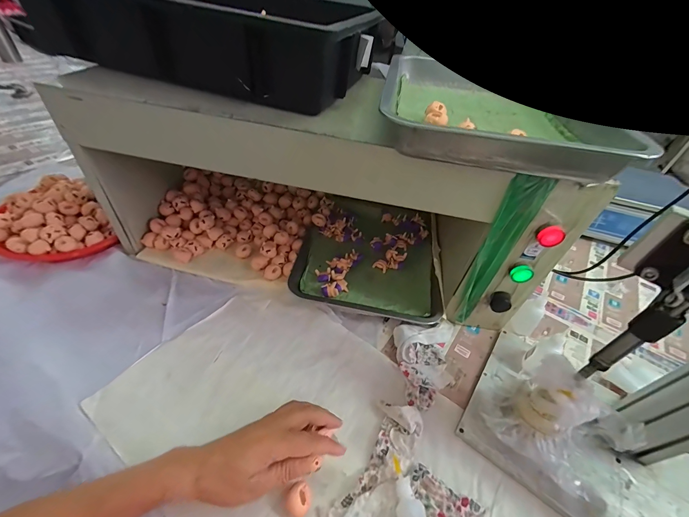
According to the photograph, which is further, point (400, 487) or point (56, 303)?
point (56, 303)

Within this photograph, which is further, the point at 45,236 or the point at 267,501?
the point at 45,236

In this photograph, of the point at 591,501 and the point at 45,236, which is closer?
the point at 591,501

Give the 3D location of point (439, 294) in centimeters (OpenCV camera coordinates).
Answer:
(16.4, 6.2, 51.9)

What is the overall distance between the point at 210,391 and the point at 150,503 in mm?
134

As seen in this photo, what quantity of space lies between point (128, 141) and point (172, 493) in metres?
0.476

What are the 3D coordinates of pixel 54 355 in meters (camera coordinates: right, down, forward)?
(-0.390, 0.131, 0.404)

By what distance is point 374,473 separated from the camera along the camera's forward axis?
1.124ft

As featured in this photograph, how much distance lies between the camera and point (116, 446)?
0.345 meters

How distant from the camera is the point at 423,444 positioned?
372 mm

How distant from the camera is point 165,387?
39.4 cm

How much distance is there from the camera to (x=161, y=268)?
520 mm

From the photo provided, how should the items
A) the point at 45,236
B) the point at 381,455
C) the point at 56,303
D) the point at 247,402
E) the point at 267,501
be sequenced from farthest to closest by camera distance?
the point at 45,236 → the point at 56,303 → the point at 247,402 → the point at 381,455 → the point at 267,501

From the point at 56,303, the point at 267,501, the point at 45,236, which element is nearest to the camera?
the point at 267,501

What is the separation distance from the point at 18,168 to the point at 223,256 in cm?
57.5

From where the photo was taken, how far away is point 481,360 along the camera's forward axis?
0.469 meters

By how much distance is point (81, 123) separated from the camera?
386mm

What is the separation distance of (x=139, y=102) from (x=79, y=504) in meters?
0.497

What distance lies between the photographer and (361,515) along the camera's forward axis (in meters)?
0.307

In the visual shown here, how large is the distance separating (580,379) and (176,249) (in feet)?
1.982

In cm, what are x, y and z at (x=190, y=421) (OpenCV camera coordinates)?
(-19.1, 20.2, 37.3)

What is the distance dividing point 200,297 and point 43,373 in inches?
8.00

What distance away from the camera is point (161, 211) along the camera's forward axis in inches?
22.10
